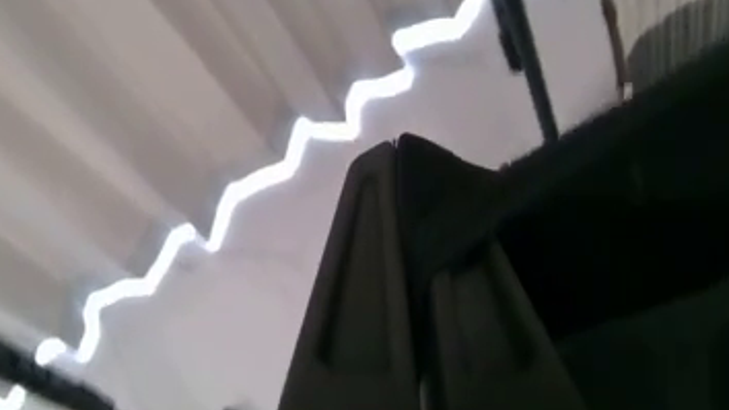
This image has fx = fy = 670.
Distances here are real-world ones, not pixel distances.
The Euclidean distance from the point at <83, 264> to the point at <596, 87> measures 4 feet.
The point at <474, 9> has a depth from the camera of 5 feet.
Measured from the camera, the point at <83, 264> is 5 feet away.
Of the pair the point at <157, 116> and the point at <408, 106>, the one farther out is the point at <408, 106>.
